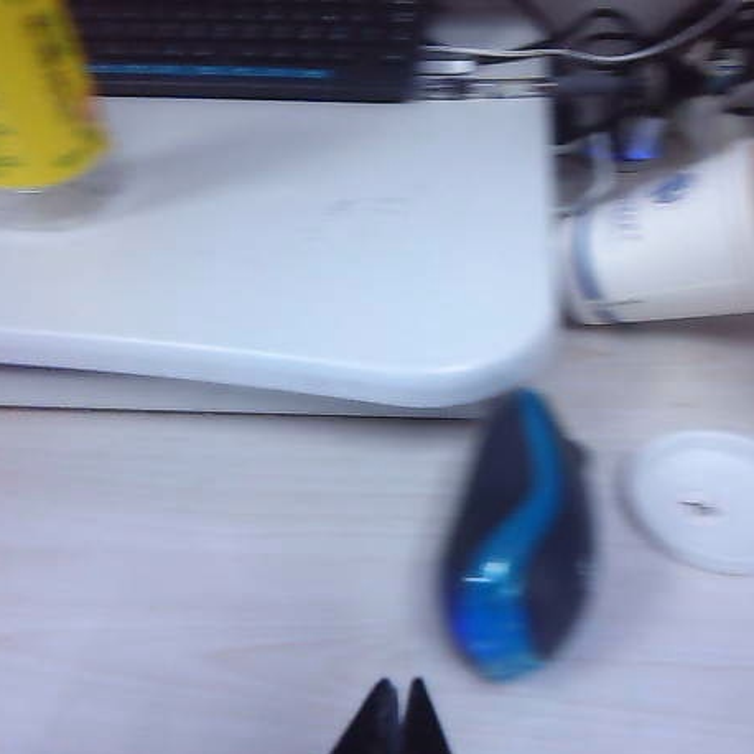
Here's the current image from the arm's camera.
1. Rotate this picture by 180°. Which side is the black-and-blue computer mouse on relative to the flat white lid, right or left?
right
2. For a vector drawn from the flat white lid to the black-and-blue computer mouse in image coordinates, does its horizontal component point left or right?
left
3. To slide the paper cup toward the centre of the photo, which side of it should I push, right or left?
right
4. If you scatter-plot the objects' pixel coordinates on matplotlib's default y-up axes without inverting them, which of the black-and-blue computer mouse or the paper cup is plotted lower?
the paper cup
